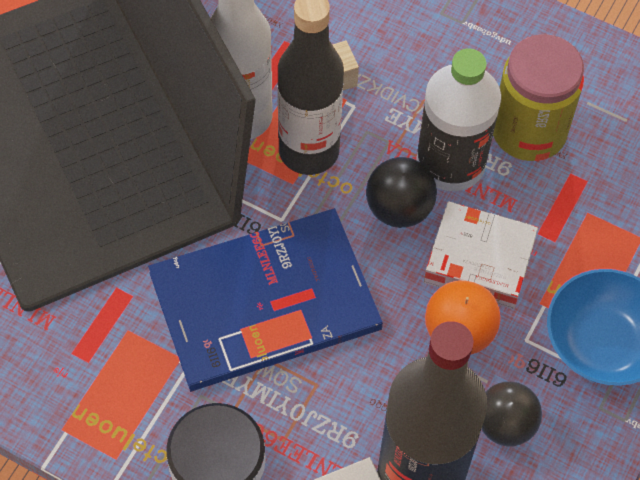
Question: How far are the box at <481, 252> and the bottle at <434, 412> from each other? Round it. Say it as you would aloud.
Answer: One foot.

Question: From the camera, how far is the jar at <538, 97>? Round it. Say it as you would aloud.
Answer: Five feet.

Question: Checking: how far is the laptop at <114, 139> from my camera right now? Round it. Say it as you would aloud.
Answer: Five feet.

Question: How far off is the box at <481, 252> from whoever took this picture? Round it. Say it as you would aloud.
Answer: Five feet.

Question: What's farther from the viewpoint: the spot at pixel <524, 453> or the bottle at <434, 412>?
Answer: The spot at pixel <524, 453>.

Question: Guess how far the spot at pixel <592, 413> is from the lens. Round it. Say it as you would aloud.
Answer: Four feet.

